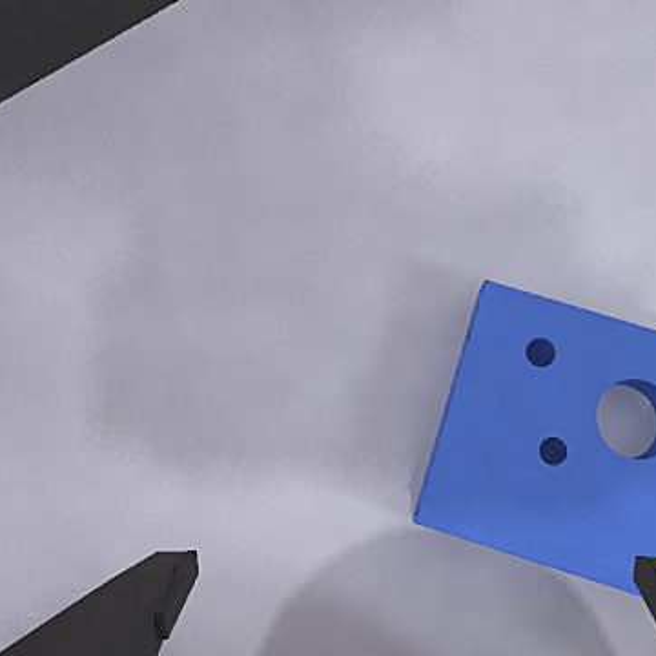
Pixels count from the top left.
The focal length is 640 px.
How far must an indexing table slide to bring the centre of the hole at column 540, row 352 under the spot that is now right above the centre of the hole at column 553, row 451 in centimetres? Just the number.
2.5
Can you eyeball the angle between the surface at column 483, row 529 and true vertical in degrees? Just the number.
90
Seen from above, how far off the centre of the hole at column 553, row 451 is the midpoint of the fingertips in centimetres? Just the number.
4.2
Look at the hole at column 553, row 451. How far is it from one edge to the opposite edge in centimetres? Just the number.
0.7
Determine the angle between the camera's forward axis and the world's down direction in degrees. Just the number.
13
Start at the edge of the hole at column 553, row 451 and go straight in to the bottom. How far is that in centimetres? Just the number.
1.0
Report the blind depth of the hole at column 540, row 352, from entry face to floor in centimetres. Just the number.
1.1
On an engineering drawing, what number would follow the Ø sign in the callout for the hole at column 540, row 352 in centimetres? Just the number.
0.8
